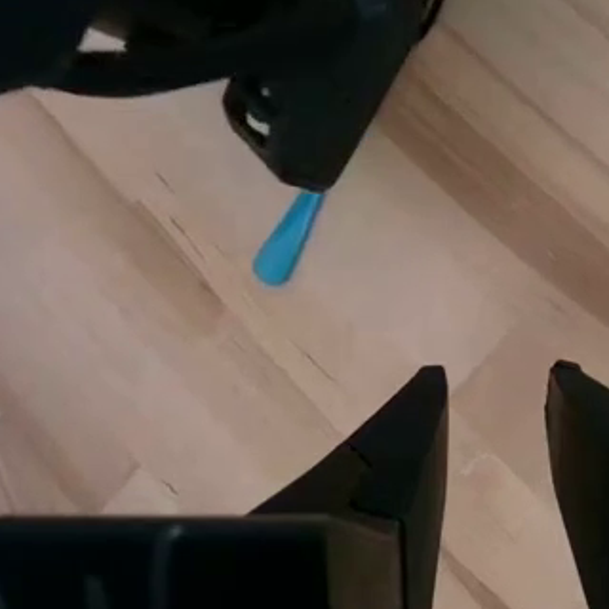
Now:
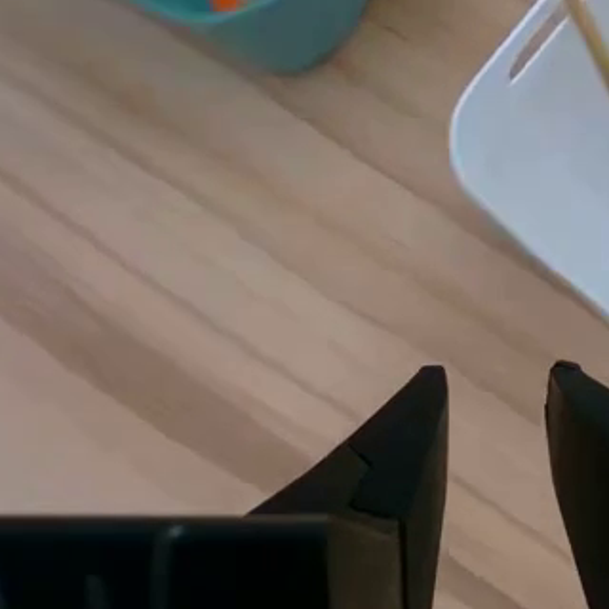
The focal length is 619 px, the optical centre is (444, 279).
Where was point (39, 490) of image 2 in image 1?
[371, 278]
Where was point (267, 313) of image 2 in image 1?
out of view
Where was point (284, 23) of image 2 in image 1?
out of view
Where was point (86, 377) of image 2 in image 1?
[431, 176]
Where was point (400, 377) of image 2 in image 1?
out of view
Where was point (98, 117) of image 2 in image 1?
out of view
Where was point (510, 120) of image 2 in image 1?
out of view
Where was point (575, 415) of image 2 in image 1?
on the gripper
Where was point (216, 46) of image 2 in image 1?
out of view
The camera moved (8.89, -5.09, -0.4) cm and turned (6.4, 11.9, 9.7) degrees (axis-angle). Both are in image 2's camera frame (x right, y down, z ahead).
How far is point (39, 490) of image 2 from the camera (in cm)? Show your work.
In image 1: (371, 278)
Lens distortion: small
Corrected for the turn = (371, 278) rotated by (-6.4, -11.9, -9.7) degrees = (242, 373)
Parallax in x = 242 - 39 = 203 px
Pixels from centre = 242 - 444 = -202 px
Depth = (focal length * move right - pixels from centre * move ahead) / parallax = (619 * 8.89 - (-202) * (-0.4)) / 203 = (5502.91 - 80.8) / 203 = 5422.11 / 203 = 26.7 cm
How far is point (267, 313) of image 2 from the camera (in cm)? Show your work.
In image 1: out of view, so can't triangulate
Estimated depth: about 26.1 cm
